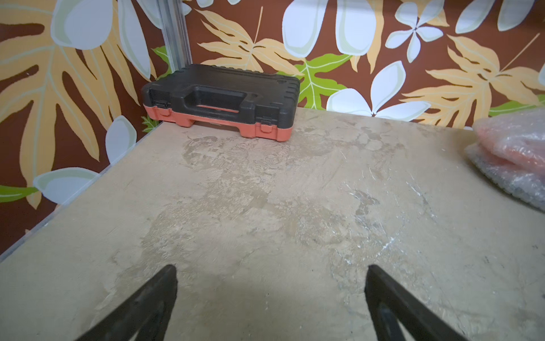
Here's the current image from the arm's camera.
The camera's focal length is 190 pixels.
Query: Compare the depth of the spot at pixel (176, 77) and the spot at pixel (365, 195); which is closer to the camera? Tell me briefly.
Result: The spot at pixel (365, 195), I think.
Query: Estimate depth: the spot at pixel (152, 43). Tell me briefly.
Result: 37.8 cm from the camera.
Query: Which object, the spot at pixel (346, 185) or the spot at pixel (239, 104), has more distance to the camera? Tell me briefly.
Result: I'd go with the spot at pixel (239, 104).
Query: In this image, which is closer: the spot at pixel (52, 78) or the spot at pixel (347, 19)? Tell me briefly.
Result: The spot at pixel (52, 78) sits closer.
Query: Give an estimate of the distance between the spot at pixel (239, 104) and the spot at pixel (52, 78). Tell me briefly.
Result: Just about 23.8 cm.
